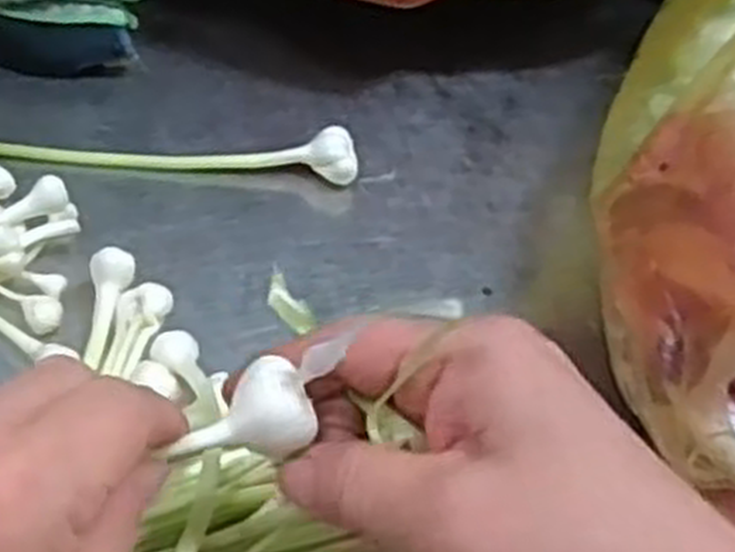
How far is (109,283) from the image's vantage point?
41.2cm

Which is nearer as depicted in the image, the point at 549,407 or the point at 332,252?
the point at 549,407

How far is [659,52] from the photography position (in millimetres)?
521

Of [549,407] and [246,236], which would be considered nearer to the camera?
[549,407]

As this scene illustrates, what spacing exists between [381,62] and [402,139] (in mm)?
89

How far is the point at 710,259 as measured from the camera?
381mm

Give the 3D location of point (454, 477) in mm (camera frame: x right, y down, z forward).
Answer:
(19, 47, 266)

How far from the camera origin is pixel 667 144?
430 mm

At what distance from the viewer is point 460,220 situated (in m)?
0.512

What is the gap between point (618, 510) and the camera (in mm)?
260

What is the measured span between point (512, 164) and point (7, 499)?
372 mm

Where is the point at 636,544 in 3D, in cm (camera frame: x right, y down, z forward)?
(5.6, 5.7, 25.7)

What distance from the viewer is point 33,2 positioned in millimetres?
503

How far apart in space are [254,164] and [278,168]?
0.012 m

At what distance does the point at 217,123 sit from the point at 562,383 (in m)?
0.298

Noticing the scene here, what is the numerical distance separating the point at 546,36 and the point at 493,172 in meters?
0.157

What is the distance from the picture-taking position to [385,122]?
0.556 meters

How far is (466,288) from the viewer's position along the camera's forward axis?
1.602ft

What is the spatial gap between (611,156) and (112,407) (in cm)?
28.2

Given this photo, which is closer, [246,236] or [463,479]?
[463,479]

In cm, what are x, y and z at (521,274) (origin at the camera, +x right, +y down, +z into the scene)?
(6.5, -0.2, 50.2)
